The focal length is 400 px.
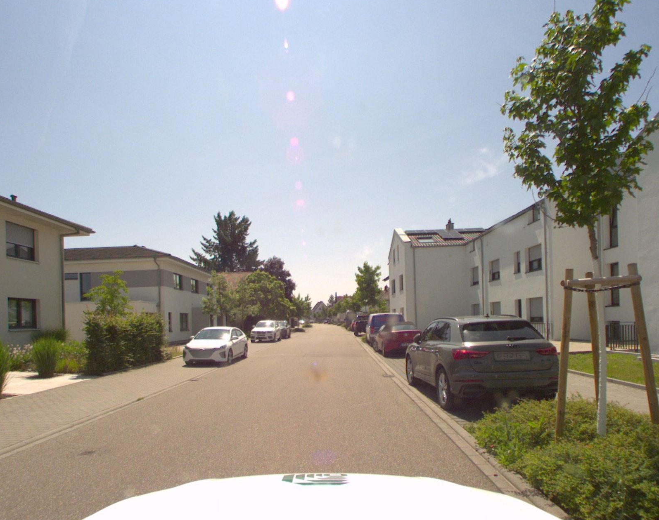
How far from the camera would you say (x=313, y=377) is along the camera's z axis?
1103 centimetres

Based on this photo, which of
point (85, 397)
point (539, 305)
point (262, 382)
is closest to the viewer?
point (85, 397)

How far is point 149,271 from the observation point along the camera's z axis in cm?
2855

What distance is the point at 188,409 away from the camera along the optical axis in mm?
7105

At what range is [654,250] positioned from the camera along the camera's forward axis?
14877 mm

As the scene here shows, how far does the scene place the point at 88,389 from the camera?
9459mm

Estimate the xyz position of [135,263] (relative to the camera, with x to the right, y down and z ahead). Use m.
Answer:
(-14.15, 0.32, 28.59)

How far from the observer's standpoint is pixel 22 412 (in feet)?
23.0

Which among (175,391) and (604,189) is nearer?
(604,189)

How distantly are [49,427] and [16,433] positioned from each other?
0.42 meters

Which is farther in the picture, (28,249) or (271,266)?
(271,266)

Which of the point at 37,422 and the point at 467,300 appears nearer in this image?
the point at 37,422

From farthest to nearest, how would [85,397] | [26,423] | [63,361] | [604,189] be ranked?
[63,361]
[85,397]
[26,423]
[604,189]

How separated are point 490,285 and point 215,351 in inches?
835

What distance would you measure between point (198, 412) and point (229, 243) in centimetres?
6396

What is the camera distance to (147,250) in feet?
102

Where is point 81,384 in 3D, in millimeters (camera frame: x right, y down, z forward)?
(-6863, 3367, 10318)

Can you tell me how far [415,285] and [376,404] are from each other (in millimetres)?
26961

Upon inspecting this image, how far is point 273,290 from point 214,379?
4428 centimetres

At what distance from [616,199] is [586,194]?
0.26 m

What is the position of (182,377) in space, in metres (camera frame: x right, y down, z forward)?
(-4.58, 3.58, 11.73)

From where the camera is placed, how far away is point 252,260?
71610 mm

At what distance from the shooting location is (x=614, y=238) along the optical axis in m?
21.1
